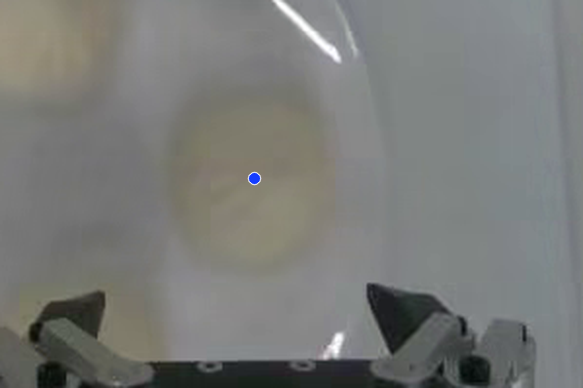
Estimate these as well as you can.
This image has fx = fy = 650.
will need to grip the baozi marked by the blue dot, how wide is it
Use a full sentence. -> The baozi marked by the blue dot is approximately 8.4 centimetres in width.
